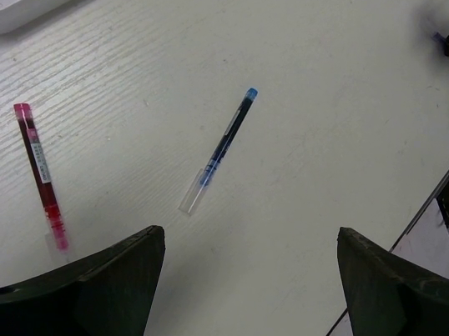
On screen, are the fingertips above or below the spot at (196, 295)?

Above.

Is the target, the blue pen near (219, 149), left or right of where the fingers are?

Left.

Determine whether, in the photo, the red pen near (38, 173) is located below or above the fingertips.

Above.

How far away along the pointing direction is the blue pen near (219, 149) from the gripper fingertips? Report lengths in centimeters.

15.7 cm.

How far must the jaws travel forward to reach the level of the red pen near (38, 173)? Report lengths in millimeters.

84 mm.

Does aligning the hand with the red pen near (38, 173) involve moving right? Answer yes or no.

No.

